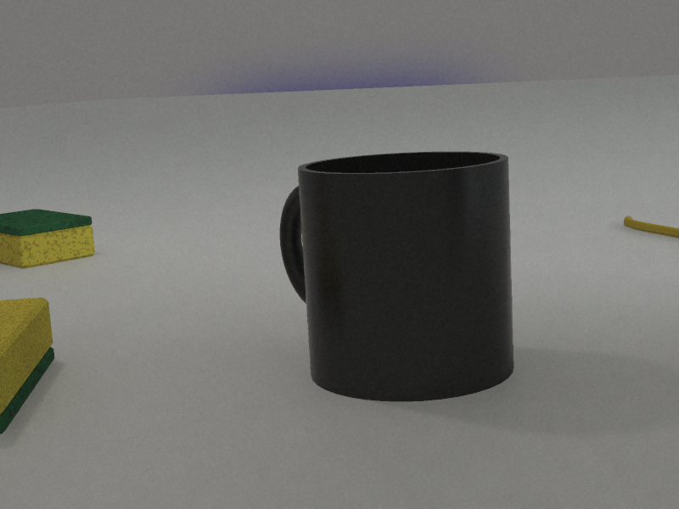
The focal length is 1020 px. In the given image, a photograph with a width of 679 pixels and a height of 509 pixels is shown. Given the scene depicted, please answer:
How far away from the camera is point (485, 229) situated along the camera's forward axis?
0.368 metres

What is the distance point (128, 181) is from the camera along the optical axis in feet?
4.010

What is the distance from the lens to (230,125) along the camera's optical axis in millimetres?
2399

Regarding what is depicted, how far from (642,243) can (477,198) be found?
31.4cm

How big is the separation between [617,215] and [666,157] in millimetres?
423

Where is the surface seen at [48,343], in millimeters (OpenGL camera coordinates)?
(-126, -39, -441)

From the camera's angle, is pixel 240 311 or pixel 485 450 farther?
pixel 240 311

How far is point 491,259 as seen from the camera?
37.3 centimetres

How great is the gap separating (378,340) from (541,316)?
13.8 centimetres

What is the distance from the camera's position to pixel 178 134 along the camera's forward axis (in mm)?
2137

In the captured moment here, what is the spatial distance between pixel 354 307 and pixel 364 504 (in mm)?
98

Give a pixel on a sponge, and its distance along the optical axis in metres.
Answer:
(44, 237), 0.685 metres

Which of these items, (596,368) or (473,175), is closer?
(473,175)

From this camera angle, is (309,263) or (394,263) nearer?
(394,263)

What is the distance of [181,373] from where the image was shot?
1.378ft

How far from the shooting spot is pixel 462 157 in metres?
0.420

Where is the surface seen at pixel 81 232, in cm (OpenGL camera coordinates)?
(-17.8, 1.6, -70.3)

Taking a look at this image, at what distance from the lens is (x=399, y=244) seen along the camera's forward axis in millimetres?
359
